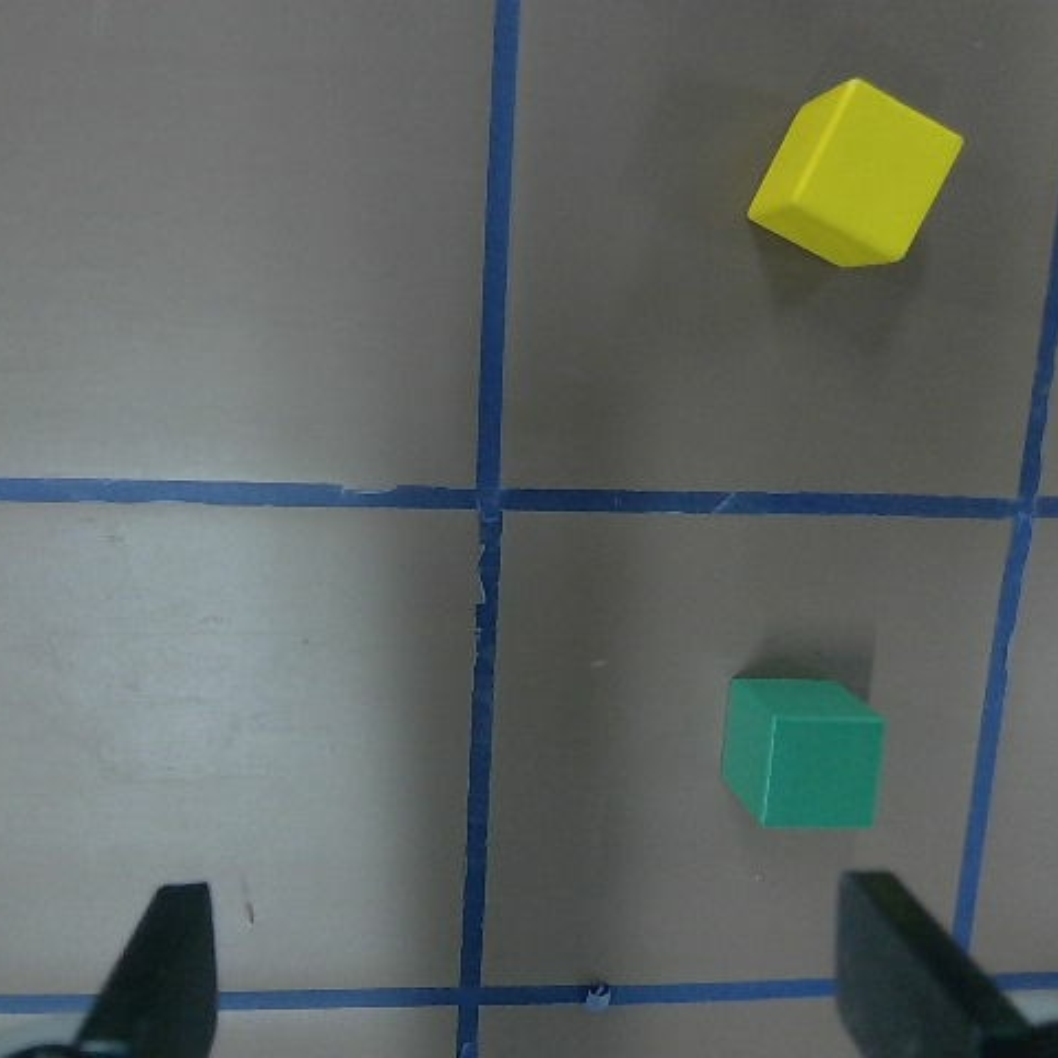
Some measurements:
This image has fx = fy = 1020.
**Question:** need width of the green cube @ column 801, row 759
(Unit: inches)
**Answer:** around 2.7 in

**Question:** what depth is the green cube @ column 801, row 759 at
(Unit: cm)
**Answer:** around 42.0 cm

